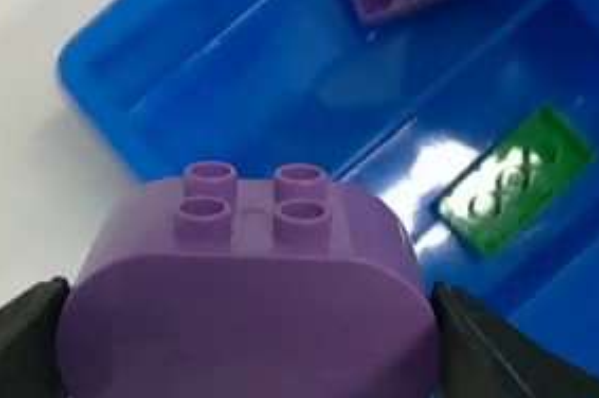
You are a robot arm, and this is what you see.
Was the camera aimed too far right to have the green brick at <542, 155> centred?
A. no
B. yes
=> A.
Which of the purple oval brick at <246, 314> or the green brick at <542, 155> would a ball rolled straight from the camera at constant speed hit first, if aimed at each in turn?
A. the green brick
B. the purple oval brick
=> B.
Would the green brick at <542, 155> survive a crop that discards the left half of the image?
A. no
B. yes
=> B.
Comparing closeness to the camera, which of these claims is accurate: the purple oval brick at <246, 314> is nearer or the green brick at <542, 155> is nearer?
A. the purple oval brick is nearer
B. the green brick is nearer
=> A.
